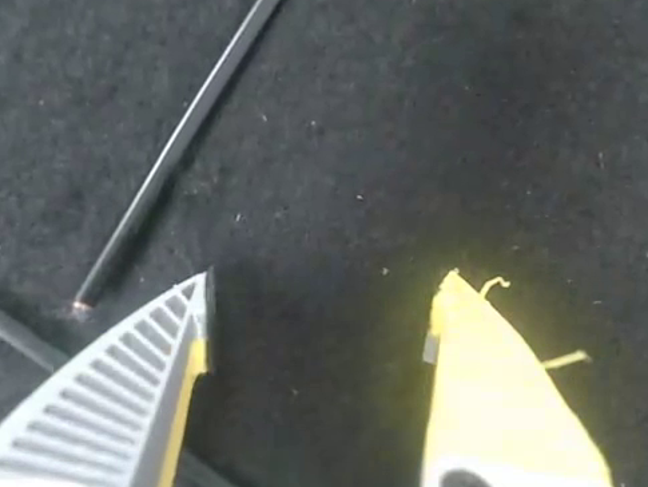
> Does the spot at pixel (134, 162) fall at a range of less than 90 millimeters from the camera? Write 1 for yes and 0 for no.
0
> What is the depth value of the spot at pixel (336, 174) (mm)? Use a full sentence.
The range from the camera to the spot at pixel (336, 174) is 136 millimeters.
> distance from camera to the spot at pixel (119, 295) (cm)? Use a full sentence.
The camera is separated from the spot at pixel (119, 295) by 12.3 centimeters.
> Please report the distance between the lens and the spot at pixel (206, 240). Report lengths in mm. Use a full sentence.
From the lens, the spot at pixel (206, 240) is about 128 millimeters away.
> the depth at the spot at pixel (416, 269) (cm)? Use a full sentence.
In camera coordinates, the spot at pixel (416, 269) has a depth of 14.1 centimeters.
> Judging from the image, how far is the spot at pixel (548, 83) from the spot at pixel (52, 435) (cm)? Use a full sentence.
The spot at pixel (52, 435) lies at a distance from the spot at pixel (548, 83) of about 13.1 centimeters.
